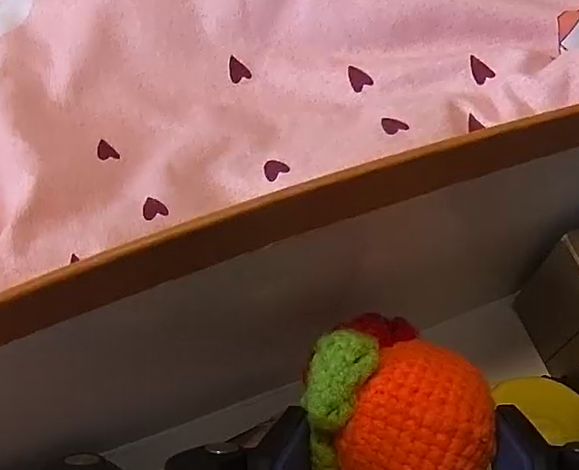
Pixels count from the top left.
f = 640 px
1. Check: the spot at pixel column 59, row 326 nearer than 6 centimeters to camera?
no
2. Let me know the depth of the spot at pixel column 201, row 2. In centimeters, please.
Maybe 30.2 centimeters.
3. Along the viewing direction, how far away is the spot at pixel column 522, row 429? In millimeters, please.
Roughly 115 millimeters from the viewpoint.
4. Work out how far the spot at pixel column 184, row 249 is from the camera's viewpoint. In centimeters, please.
The camera is 11.7 centimeters from the spot at pixel column 184, row 249.
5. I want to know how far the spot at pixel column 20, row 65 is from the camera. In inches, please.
Approximately 11.9 inches.
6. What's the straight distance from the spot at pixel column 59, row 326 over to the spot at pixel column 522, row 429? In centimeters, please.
9.3 centimeters
